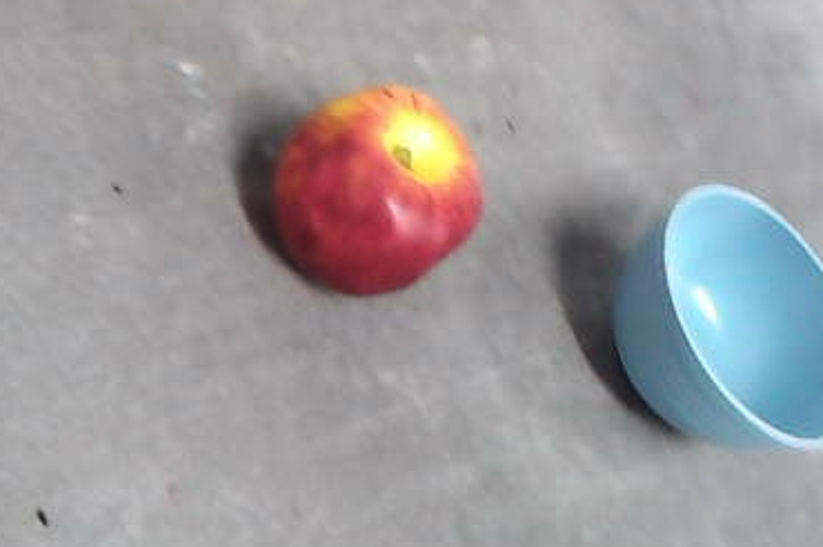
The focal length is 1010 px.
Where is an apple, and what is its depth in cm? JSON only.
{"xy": [377, 187], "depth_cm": 35.7}
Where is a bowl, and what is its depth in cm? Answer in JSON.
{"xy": [739, 319], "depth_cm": 49.6}
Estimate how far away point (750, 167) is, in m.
0.591
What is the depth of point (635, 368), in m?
0.437
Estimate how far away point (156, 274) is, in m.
0.358
